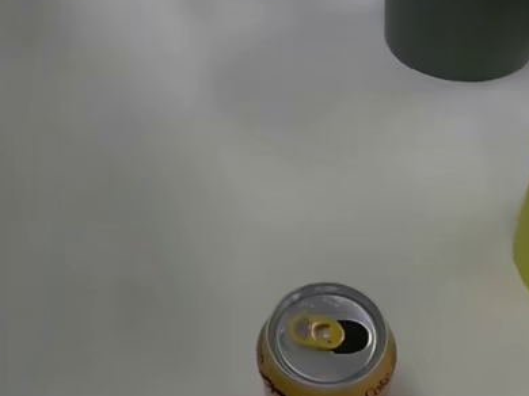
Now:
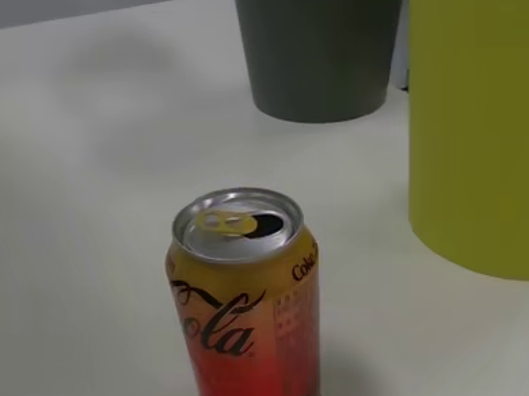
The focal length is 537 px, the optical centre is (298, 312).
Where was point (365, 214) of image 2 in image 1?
[471, 221]
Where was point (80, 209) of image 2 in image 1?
[192, 159]
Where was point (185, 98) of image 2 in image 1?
[314, 14]
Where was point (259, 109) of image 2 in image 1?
[389, 47]
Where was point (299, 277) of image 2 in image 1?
out of view
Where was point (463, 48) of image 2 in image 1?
out of view
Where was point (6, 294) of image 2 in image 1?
[119, 255]
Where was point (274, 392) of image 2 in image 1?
out of view
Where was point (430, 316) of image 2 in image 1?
[503, 365]
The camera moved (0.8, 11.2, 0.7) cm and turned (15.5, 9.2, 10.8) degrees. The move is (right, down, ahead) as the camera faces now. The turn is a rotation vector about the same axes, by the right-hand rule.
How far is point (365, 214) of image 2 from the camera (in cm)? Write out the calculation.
Same point in image 1: (471, 221)
Lens distortion: small
Corrected for the turn = (471, 221) rotated by (-15.5, -9.2, -10.8) degrees = (372, 346)
Parallax in y = 346 - 214 = 132 px
Pixels from centre = 346 - 312 = 34 px
Depth = (focal length · move down - pixels from centre · move ahead) / parallax = (537 · 11.2 - 34 · 0.7) / 132 = (6014.4 - 23.8) / 132 = 5990.6 / 132 = 45.4 cm
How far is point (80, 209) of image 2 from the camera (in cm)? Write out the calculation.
Same point in image 1: (192, 159)
Lens distortion: small
Corrected for the turn = (192, 159) rotated by (-15.5, -9.2, -10.8) degrees = (90, 335)
Parallax in y = 335 - 209 = 126 px
Pixels from centre = 335 - 312 = 23 px
Depth = (focal length · move down - pixels from centre · move ahead) / parallax = (537 · 11.2 - 23 · 0.7) / 126 = (6014.4 - 16.1) / 126 = 5998.3 / 126 = 47.6 cm
